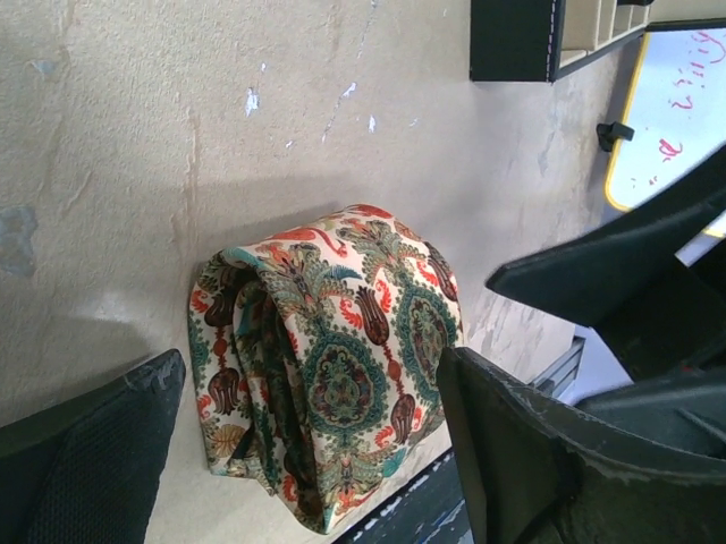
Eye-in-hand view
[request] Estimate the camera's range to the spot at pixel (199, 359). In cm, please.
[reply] 16.4
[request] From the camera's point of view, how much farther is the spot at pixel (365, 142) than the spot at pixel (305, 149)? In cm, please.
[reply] 3.0
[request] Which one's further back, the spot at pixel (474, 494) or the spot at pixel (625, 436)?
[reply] spot at pixel (474, 494)
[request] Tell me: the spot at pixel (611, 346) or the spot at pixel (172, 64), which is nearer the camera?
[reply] spot at pixel (172, 64)
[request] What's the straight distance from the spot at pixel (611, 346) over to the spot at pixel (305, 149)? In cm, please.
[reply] 17.0
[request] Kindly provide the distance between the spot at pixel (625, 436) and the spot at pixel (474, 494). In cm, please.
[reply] 5.4
